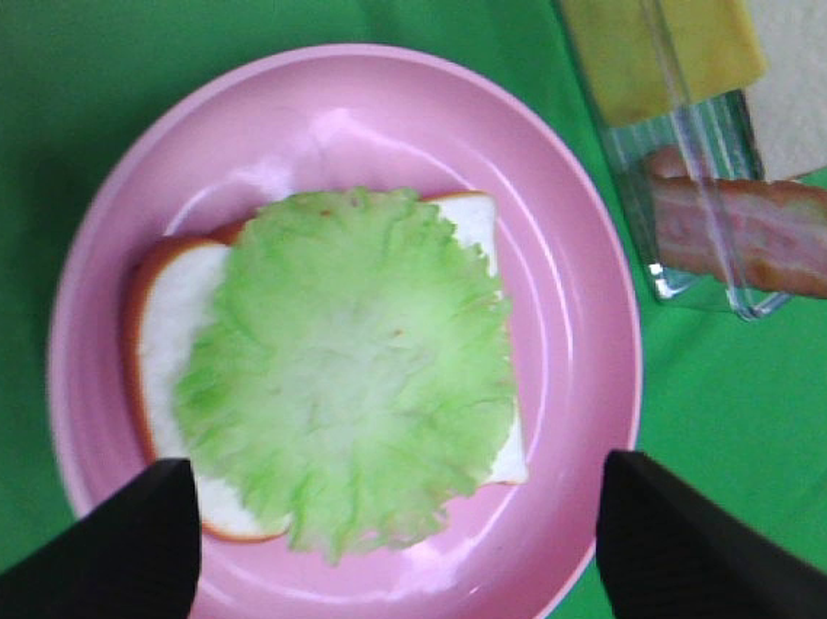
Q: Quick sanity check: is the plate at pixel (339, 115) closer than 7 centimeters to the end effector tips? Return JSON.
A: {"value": false}
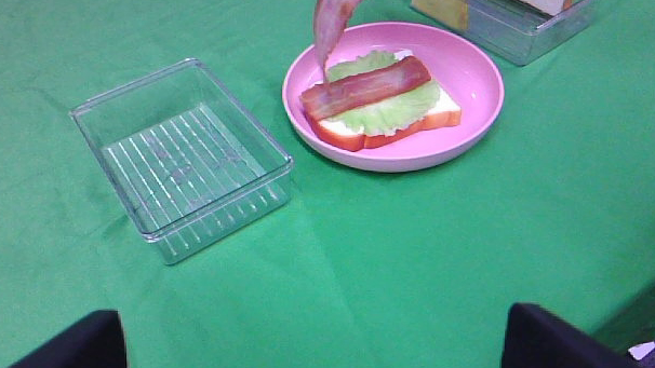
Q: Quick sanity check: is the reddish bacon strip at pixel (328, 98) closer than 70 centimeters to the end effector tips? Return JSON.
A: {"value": true}
